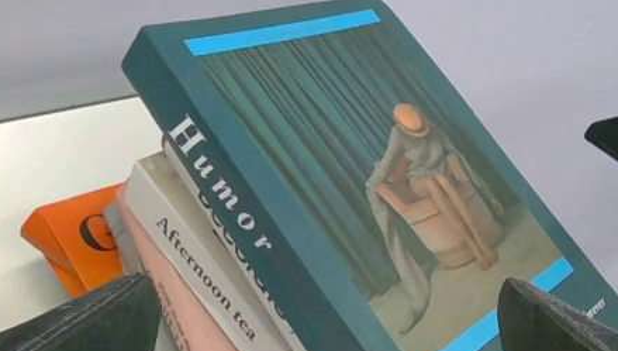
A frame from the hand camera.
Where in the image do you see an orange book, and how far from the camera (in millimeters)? (x=71, y=241), 438 mm
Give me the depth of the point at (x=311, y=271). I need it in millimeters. 273 mm
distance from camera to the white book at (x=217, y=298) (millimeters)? 356 mm
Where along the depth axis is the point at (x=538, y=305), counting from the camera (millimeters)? 115 mm
